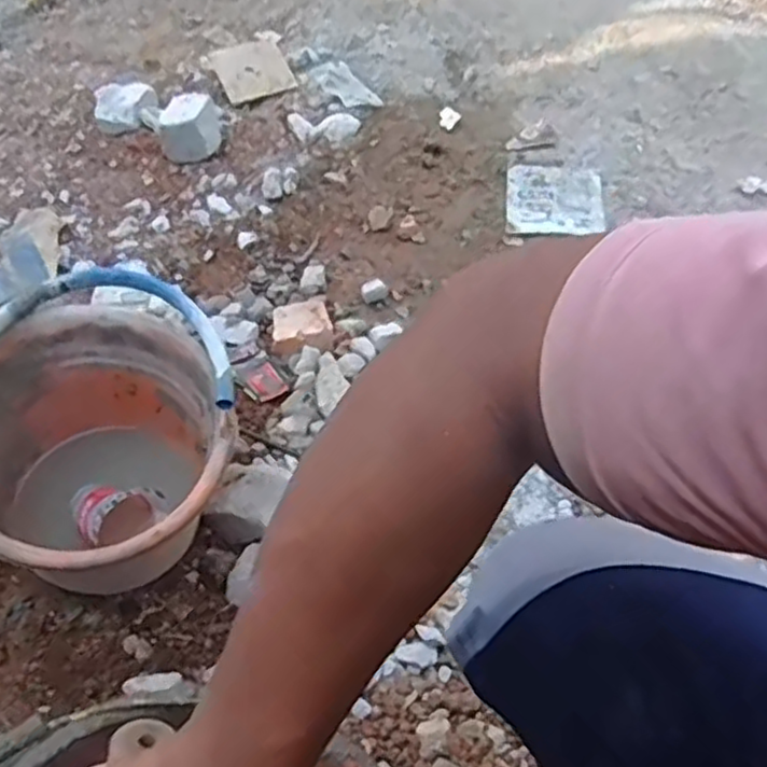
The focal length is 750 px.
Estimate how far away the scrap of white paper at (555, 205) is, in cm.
122.7
